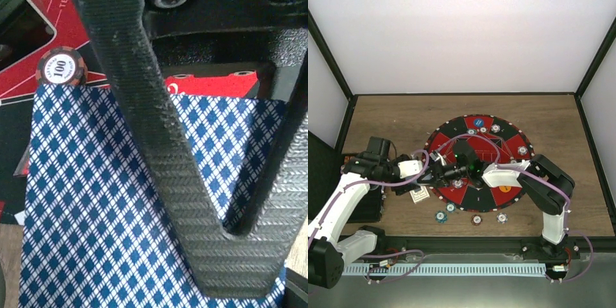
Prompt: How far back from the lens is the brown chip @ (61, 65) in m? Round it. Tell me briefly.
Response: 0.24 m or so.

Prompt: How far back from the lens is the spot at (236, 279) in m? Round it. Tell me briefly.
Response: 0.07 m or so.

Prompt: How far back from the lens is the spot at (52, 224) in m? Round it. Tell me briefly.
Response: 0.07 m or so.

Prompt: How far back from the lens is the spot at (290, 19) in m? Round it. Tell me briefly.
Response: 0.07 m or so.

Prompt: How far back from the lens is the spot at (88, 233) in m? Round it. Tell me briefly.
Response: 0.07 m or so.

